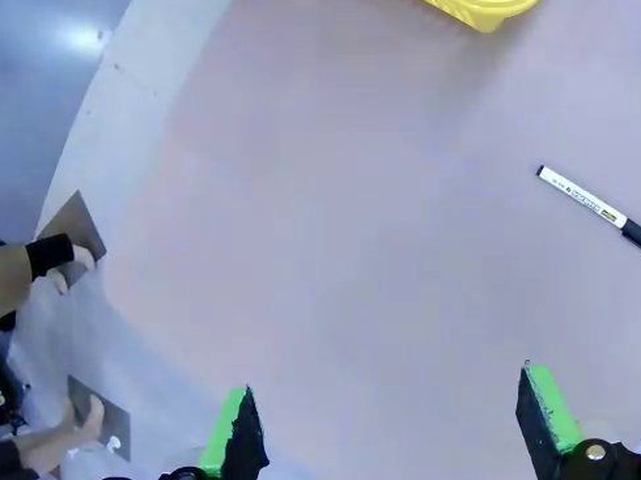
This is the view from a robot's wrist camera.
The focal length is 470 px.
> Depth reading at the marker at (602, 213)?
approx. 1 foot
> Guess how far the spot at pixel (83, 7) is from the lens.
approx. 5 feet
> For this image, determine the depth of the spot at pixel (60, 141).
approx. 6 feet
> I'd like to know which is nearer the camera: the spot at pixel (223, 60) or the spot at pixel (139, 357).
the spot at pixel (223, 60)
> Hey, which is nearer the camera, the spot at pixel (238, 169) or the spot at pixel (138, 432)?
the spot at pixel (238, 169)
